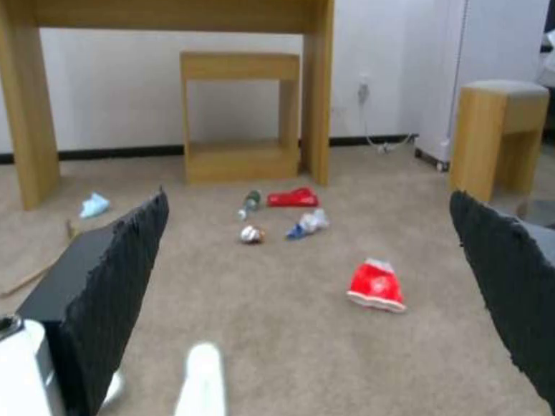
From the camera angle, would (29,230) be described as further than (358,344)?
Yes

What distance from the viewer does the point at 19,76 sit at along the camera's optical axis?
1406 mm

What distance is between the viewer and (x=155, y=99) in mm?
2065

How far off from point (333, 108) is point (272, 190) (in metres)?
0.862

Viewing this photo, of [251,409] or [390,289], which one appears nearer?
[251,409]

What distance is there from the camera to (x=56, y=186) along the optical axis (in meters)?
1.687

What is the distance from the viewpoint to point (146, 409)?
70.5cm

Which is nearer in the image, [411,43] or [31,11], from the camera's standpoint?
[31,11]

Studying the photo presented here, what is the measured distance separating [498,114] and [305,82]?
0.938 meters

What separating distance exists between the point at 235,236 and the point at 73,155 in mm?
1297

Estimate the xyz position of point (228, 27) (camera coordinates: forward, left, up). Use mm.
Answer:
(1800, 259, 712)

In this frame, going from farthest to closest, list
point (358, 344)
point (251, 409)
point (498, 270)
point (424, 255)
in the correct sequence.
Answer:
point (424, 255)
point (358, 344)
point (251, 409)
point (498, 270)

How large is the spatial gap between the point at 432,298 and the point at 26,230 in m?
1.466

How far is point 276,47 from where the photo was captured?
2.156 metres

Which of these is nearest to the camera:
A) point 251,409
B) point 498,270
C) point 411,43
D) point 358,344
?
point 498,270

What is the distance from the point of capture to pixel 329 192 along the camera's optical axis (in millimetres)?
1685

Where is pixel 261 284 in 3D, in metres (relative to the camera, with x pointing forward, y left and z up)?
(1.063, 0.050, -0.178)

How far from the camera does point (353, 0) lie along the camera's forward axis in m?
2.176

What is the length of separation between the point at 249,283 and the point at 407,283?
0.503 metres

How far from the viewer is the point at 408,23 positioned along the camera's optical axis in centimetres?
228.8

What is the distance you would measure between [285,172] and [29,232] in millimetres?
1143

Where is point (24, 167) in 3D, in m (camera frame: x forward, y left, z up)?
(1.431, 1.052, 0.125)

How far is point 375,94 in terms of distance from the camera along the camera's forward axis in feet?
7.780
